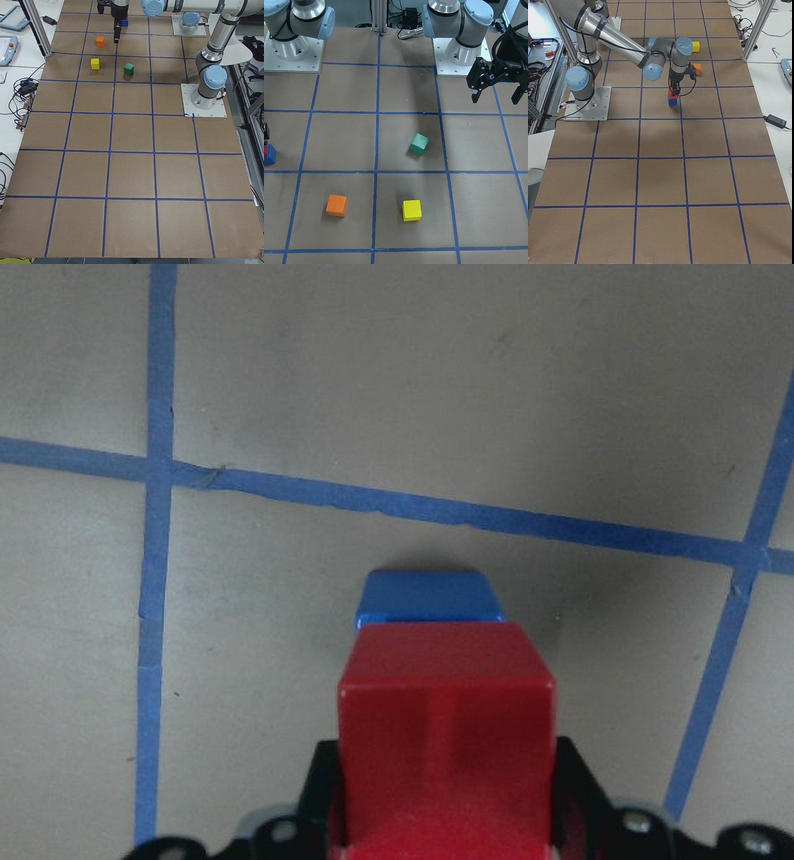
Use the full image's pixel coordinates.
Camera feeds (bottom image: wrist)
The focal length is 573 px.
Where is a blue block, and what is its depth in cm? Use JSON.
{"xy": [429, 598], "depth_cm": 20.3}
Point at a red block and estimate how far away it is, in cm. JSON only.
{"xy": [446, 717], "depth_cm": 13.0}
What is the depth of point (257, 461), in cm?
22.3
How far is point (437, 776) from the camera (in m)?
0.131
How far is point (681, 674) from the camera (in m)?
0.243
